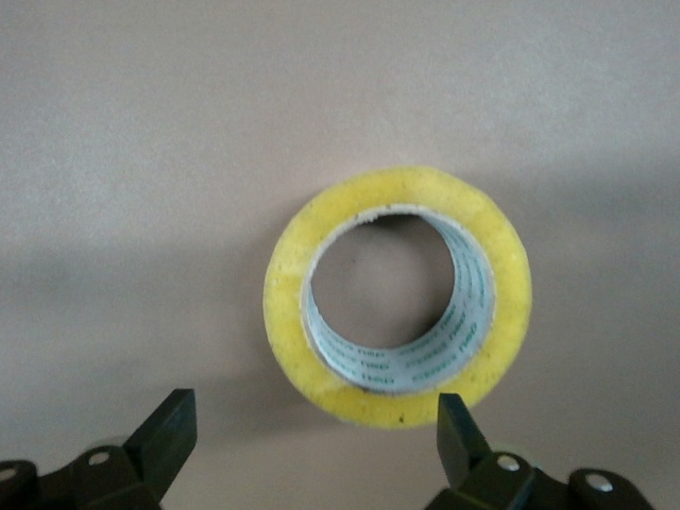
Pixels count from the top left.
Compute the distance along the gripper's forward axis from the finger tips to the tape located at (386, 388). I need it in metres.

0.015 metres

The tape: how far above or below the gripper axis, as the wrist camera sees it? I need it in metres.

up 0.005 metres

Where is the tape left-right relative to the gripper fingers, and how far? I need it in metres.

right 0.029 metres

